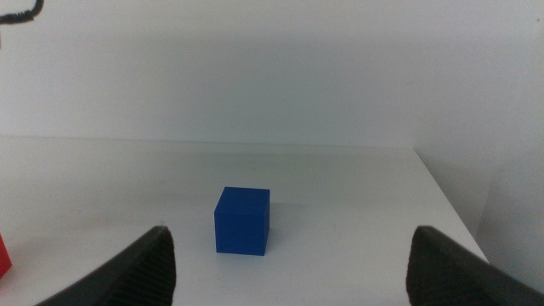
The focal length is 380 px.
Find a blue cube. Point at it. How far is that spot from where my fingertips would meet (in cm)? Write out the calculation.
Where the fingertips would meet: at (290, 258), depth ~ 11.9 cm
Blue cube: at (242, 222), depth ~ 37.7 cm
Forward = object depth - fingertip depth = 37.7 - 11.9 = 25.8 cm
Right of the fingertips ~ -3.1 cm
Down from the fingertips ~ 3.4 cm
Total distance = sqrt(forward**2 + right**2 + down**2) = sqrt(25.8**2 + (-3.1)**2 + 3.4**2) = 26.2 cm
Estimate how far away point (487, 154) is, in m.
0.657
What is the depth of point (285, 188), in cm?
52.7
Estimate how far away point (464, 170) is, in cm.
67.1
